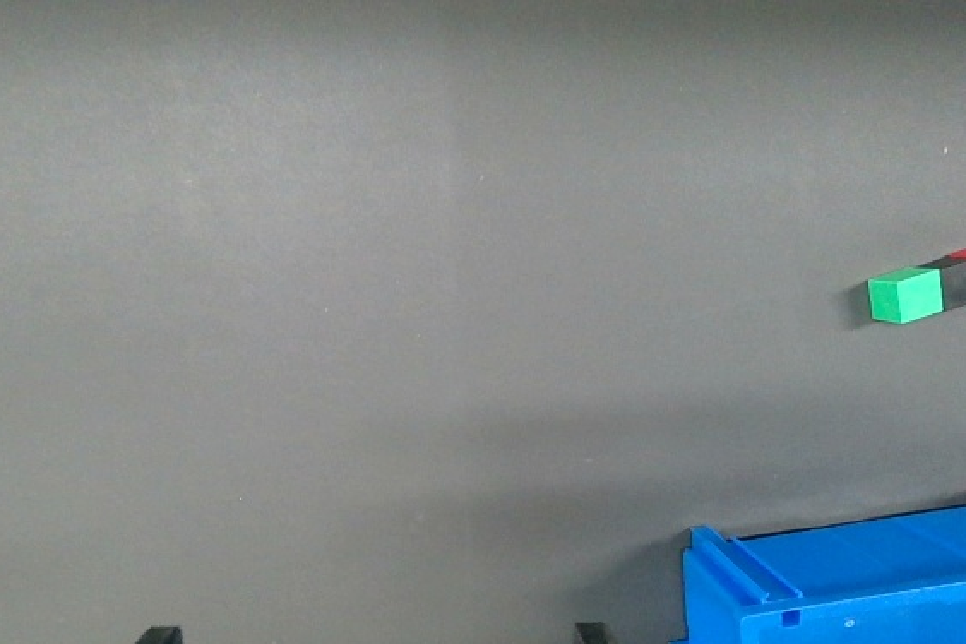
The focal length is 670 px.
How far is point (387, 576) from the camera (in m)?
0.61
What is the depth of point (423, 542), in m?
0.60
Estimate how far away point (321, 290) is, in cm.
54.9
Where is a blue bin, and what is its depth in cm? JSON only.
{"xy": [769, 612], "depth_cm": 46.2}
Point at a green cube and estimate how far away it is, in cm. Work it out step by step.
Position in the image: (906, 295)
Opposite edges: (902, 270), (909, 321)
Span in the image = √((909 − 902)² + (321 − 270)²) = 51 px
Actual span ≈ 4.2 cm
Distance from the camera = focal length × actual span ÷ span in the image = 670 × 4.2 ÷ 51 = 55.2 cm
